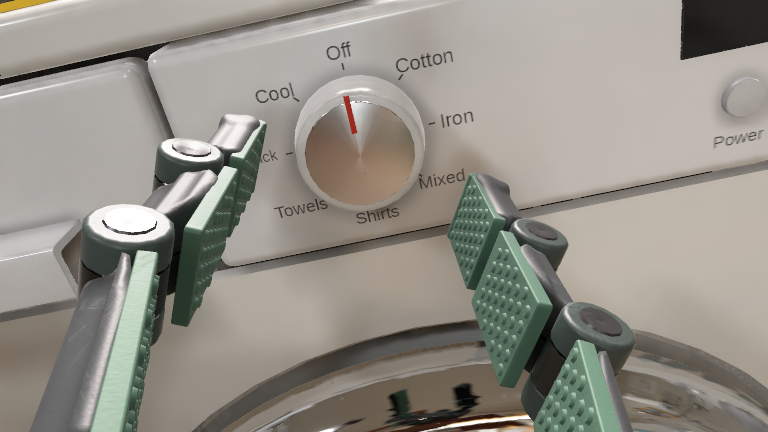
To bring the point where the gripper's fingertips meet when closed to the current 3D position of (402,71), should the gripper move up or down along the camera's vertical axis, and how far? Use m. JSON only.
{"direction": "up", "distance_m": 0.054}

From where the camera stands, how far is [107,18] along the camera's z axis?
8.43 inches

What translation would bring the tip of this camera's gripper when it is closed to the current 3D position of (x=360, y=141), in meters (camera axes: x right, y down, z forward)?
(-0.002, -0.025, 0.045)

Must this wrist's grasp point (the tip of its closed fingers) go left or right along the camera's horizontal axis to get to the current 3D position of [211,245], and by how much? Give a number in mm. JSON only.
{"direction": "left", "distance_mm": 31}

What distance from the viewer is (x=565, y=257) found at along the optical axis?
27.1 cm

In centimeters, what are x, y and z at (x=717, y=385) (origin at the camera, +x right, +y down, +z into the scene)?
(16.5, 8.4, 28.7)

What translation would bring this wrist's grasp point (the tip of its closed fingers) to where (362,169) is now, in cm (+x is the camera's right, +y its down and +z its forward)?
(-0.2, -1.5, 5.0)

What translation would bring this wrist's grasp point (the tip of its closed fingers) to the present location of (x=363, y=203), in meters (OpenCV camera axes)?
(-0.002, -0.002, 0.056)

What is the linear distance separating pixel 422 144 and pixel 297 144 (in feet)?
0.154

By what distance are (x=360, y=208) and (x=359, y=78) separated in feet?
0.164

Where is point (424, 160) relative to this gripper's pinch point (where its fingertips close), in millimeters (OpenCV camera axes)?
(23, -21, 72)

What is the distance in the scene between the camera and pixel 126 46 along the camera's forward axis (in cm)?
22.0

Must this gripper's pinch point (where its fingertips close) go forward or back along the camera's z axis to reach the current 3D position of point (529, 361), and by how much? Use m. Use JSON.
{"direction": "back", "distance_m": 0.033}

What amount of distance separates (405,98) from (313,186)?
49 millimetres

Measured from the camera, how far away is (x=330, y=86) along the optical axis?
0.218 m

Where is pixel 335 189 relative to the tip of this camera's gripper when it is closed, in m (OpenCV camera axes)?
(-0.012, -0.008, 0.053)

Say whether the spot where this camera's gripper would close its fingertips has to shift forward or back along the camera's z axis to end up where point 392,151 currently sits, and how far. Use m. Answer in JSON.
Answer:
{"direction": "forward", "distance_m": 0.047}

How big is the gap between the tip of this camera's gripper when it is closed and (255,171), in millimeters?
35

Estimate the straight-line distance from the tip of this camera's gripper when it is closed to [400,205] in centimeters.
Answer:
8.2

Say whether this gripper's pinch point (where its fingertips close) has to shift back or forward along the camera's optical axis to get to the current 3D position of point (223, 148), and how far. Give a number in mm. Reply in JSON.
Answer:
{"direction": "back", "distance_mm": 22}
